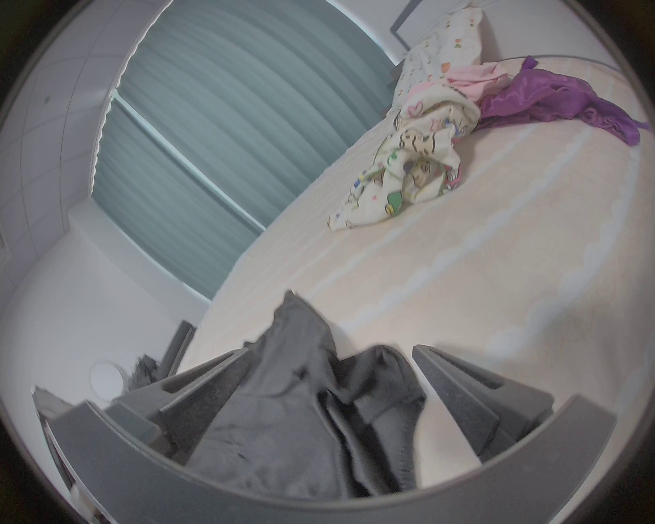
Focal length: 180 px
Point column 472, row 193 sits 0.143 m from the camera.
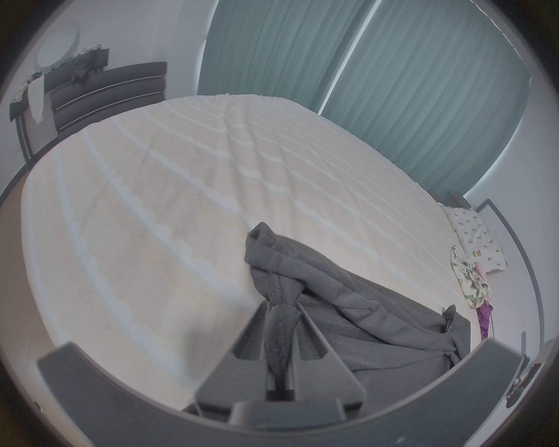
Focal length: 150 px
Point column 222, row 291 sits 0.119 m from the camera.
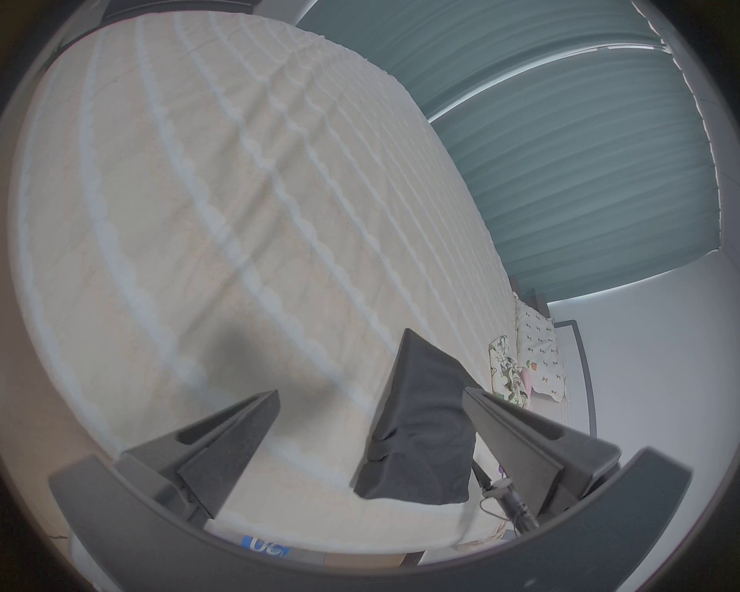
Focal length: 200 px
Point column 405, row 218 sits 0.336 m from the camera.
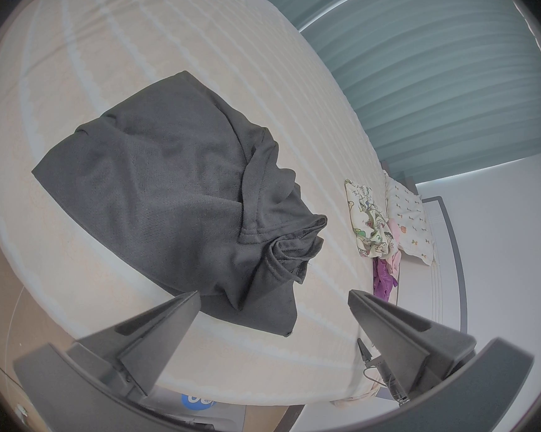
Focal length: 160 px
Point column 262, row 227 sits 0.159 m from the camera.
